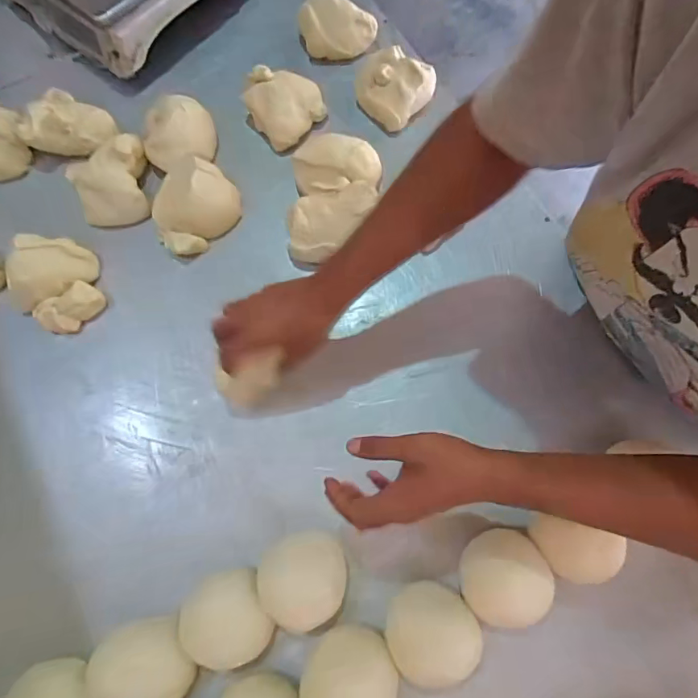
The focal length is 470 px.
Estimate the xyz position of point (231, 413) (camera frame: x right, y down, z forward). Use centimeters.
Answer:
(-14.1, 7.8, 57.2)

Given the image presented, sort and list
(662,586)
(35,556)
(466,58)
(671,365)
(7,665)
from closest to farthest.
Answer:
(671,365)
(662,586)
(35,556)
(7,665)
(466,58)

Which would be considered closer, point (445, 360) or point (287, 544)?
point (287, 544)

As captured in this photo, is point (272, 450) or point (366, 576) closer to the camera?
point (366, 576)

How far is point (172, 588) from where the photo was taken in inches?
20.04

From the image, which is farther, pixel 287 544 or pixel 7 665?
pixel 7 665

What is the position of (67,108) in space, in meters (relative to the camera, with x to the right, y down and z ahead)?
(-0.400, -0.343, 0.685)

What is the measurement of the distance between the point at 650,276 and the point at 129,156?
0.63 metres

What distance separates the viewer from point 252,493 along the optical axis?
1.812 ft

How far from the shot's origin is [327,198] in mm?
602

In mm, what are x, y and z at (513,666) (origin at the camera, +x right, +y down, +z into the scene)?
(186, 358, 520)

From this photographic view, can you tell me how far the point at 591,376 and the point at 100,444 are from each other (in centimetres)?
60.6

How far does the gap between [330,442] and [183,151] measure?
1.418ft

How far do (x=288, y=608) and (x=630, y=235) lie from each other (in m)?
0.45

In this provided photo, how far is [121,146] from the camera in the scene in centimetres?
65.0

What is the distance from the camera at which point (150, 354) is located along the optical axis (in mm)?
619

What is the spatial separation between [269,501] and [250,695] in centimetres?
18.3

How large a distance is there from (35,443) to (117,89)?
1.771 ft

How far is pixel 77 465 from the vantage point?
572 mm

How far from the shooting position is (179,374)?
603 millimetres

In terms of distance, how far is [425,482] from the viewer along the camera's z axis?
1.208 feet

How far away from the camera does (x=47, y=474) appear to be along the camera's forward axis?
56.4 centimetres

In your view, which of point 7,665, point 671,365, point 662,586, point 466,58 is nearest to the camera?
point 671,365
